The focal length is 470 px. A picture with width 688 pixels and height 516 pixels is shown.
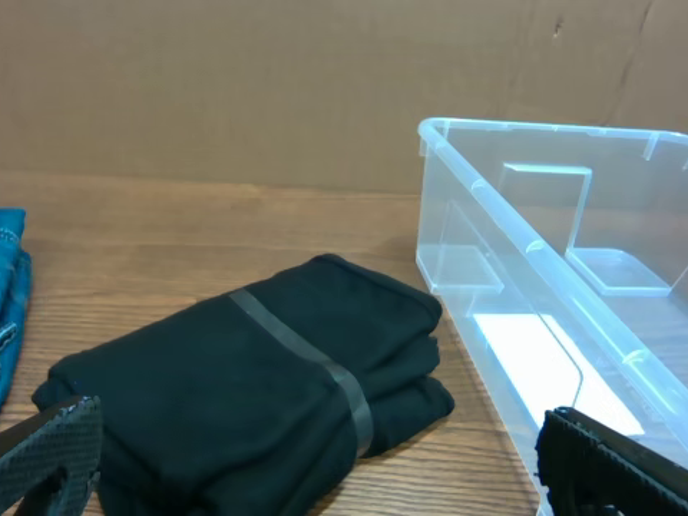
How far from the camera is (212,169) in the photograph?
0.599 meters

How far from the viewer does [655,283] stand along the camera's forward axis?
47.3cm

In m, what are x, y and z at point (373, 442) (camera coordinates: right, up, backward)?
(0.017, -0.105, -0.266)

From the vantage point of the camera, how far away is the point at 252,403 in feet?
0.809

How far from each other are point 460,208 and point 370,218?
21.2 cm

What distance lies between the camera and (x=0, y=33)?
0.504 m

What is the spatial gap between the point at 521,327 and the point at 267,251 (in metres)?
0.265

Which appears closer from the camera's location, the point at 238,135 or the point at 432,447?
the point at 432,447

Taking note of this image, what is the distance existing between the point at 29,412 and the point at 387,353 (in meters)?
0.226

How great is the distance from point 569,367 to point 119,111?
554 millimetres

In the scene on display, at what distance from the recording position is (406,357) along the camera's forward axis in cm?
30.2

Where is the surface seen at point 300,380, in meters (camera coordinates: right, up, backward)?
(-0.025, -0.070, -0.267)

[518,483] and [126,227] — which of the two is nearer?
[518,483]

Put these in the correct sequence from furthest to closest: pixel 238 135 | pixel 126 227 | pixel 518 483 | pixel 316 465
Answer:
pixel 238 135, pixel 126 227, pixel 518 483, pixel 316 465

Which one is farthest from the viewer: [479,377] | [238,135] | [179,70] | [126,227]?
[238,135]

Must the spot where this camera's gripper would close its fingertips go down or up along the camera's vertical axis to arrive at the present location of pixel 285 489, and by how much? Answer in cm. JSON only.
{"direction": "down", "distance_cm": 7.4}

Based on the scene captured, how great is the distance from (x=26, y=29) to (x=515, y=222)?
56.5 cm

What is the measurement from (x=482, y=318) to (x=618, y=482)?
270mm

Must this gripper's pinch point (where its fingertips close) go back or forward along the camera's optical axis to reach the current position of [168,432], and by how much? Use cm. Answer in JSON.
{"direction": "forward", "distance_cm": 12.2}

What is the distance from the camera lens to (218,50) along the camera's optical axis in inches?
20.76

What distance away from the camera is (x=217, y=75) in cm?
54.1

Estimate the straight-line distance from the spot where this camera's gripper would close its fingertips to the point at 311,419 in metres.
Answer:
0.159

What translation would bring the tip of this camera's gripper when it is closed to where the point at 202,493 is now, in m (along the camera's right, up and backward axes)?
(-0.057, -0.069, -0.105)

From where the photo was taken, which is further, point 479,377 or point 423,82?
point 423,82

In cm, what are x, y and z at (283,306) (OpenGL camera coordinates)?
(-4.4, -3.5, -33.6)

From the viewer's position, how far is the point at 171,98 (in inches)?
21.67

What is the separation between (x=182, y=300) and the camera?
0.388m
